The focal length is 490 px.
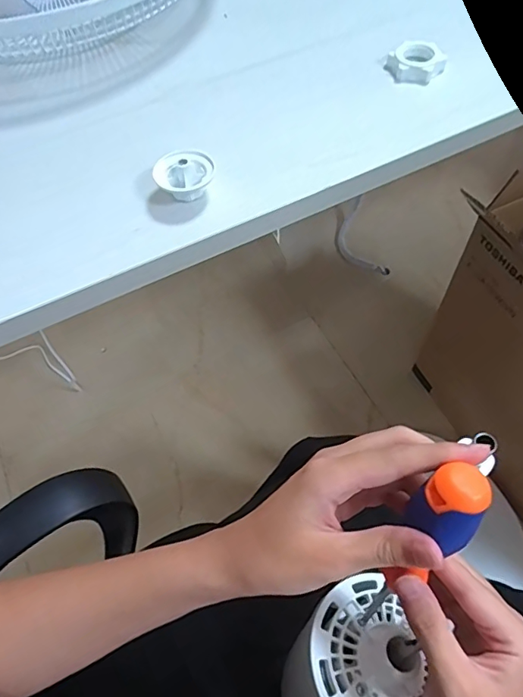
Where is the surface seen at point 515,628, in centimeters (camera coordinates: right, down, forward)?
(14.6, 16.0, 28.1)

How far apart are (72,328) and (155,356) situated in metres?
0.245

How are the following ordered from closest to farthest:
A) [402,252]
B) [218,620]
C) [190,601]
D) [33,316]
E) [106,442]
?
[190,601]
[33,316]
[218,620]
[106,442]
[402,252]

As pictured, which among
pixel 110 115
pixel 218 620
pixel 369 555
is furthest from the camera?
pixel 110 115

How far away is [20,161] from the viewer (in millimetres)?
463

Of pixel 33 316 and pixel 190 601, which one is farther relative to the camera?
pixel 33 316

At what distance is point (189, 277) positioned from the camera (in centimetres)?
128.9

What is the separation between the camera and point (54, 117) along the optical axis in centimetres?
49.4

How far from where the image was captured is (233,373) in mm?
1180

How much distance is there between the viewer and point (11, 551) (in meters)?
0.457

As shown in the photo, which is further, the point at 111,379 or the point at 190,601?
the point at 111,379

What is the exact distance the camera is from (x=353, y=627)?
36.3 centimetres

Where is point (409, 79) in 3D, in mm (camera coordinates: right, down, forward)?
(145, -263, 481)

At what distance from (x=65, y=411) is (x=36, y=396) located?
9.2 cm

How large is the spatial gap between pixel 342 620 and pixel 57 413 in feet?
3.131

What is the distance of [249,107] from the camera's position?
1.554 feet

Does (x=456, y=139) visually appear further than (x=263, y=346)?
No

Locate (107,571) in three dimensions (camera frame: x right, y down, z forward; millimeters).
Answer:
(-101, 147, 323)

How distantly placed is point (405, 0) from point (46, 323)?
55.1 cm

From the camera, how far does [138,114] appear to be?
0.483 metres

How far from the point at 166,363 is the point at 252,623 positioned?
0.835 m

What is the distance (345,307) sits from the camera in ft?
4.071

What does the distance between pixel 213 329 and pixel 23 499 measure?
77.0cm
